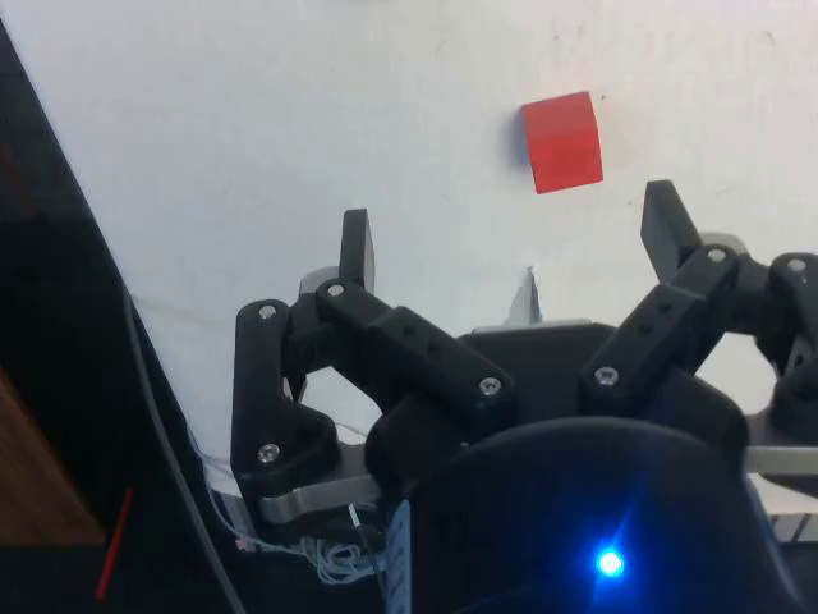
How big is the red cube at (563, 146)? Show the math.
True size ≈ 6.6 cm
Edge pixels: (554, 98), (572, 186)
Size in pixels = √((572 − 554)² + (186 − 98)²) = 90 px
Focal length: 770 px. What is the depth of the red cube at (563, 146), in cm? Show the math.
Distance = focal length × true size / size in pixels = 770 × 6.6 / 90 = 56.5 cm
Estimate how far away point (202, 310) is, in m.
0.747
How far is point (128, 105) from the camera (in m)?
0.595
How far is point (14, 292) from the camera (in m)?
1.593
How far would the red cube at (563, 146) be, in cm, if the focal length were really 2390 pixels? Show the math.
Distance = focal length × true size / size in pixels = 2390 × 6.6 / 90 = 175.3 cm
